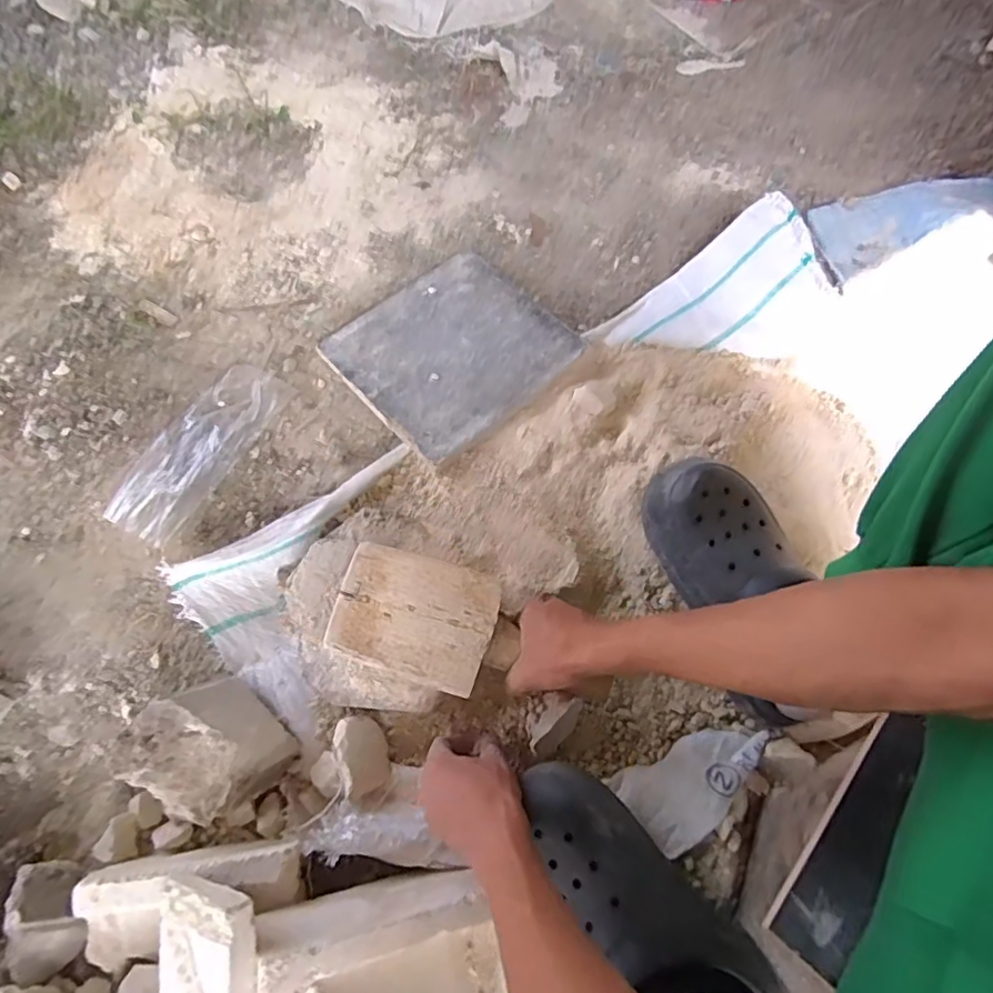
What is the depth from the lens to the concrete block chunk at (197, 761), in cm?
56.4
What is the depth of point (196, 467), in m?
0.715
